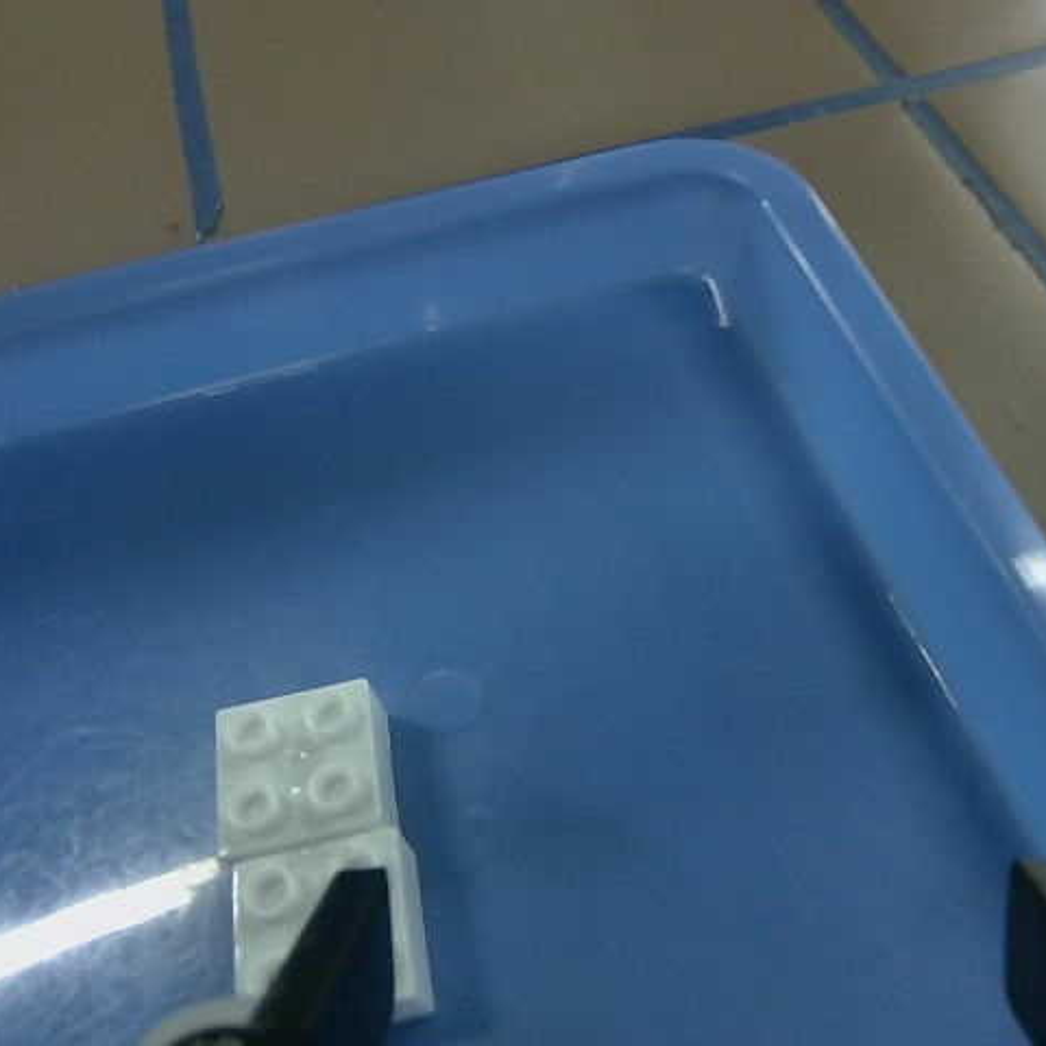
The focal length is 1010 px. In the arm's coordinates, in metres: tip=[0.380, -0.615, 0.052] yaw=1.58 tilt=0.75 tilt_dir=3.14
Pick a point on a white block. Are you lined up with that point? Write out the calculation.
White block: at (301, 757)
Spot straight below the gripper: (680, 967)
Error right in the image ≈ -0.076 m
Error up in the image ≈ 0.037 m
Image right, in the arm's axes = (cos(yaw), sin(yaw)) = (cos(1.58), sin(1.58)) = (-0.009, 1.000)
Image up, in the arm's axes = (-sin(yaw), cos(yaw)) = (-1.000, -0.009)
Move = error right · image right + error up · image up = -0.076 · (-0.009, 1.000) + 0.037 · (-1.000, -0.009) = (-0.036, -0.076) m
Target = tip + move = (0.380, -0.615) + (-0.036, -0.076) = (0.344, -0.691) m
Distance to move = √((-0.036)² + (-0.076)²) = 0.084 m
Lined up (within 0.02 m)? 0.084 ≥ 0.02, so no
